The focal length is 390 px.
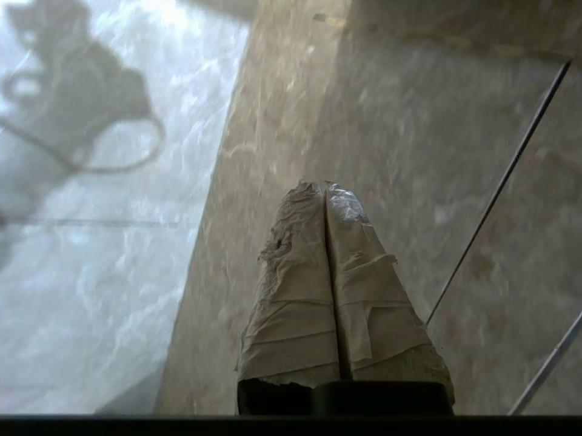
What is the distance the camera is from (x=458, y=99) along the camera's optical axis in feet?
1.01

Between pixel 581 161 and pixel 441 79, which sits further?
pixel 441 79

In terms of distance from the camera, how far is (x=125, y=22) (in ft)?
1.71

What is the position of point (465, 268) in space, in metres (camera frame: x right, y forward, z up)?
(0.133, 0.298, -0.039)

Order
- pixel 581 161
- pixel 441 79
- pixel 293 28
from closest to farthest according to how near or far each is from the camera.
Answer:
pixel 581 161 → pixel 441 79 → pixel 293 28

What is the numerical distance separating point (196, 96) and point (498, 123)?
0.47 metres

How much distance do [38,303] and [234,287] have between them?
336 millimetres

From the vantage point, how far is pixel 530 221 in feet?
0.86

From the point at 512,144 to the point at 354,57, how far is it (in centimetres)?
19.4

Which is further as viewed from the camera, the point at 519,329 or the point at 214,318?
the point at 214,318

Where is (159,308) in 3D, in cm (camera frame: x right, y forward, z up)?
(-26.9, 78.9, -18.5)

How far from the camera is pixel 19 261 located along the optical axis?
59.2 cm

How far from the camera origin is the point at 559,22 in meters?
0.25

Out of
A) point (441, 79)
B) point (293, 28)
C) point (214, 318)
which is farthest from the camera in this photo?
point (214, 318)

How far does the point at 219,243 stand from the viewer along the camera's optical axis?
2.156 ft

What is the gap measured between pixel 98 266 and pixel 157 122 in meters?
0.27

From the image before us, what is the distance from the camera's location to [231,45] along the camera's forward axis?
2.009 ft

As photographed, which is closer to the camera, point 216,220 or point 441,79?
point 441,79

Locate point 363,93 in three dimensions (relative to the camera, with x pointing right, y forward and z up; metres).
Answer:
(0.072, 0.391, 0.124)

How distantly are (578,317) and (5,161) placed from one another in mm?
644

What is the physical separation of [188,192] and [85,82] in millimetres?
242

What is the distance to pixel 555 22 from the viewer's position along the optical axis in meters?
0.25

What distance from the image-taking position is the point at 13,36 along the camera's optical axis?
1.513 feet
